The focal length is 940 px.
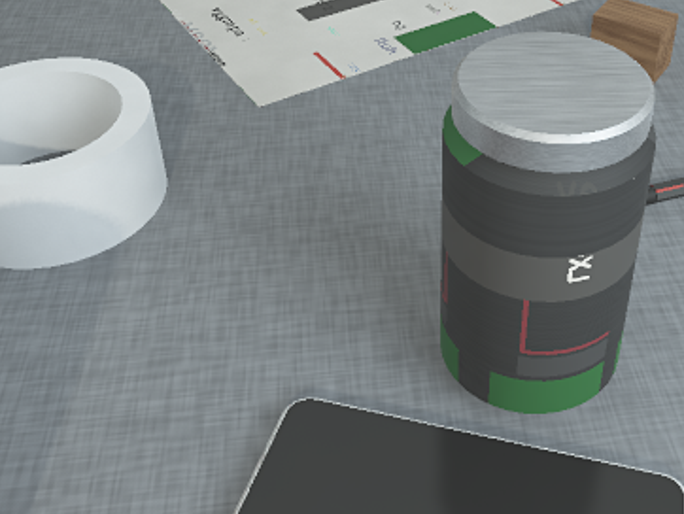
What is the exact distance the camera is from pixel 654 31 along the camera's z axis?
505 mm

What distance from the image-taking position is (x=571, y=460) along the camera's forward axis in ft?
1.115

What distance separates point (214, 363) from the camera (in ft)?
1.299

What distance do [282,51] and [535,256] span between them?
1.022 ft

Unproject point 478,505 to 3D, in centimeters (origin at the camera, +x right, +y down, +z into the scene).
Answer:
(4.7, 8.4, 33.0)

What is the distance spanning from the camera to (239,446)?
36.6 centimetres

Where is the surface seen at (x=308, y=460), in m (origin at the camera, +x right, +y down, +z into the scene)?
(-0.011, 0.071, 0.349)

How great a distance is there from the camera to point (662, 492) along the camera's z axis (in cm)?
32.8

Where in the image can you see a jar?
[541, 216]

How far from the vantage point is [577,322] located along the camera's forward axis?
0.326m

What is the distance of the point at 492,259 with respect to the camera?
0.314m

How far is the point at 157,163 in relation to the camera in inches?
18.22

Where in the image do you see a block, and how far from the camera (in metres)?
[637, 33], 0.511 metres
